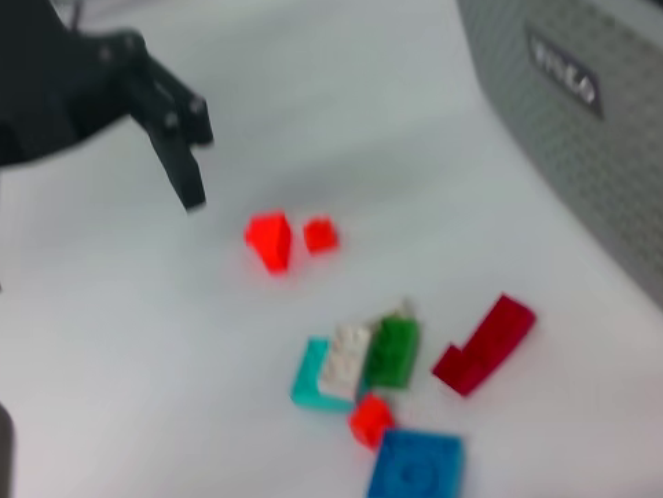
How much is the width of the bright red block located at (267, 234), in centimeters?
Around 2 centimeters
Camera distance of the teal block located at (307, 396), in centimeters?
Around 36 centimeters
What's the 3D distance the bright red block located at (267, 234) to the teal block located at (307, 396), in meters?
Around 0.10 meters
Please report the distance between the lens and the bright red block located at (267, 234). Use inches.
Around 17 inches
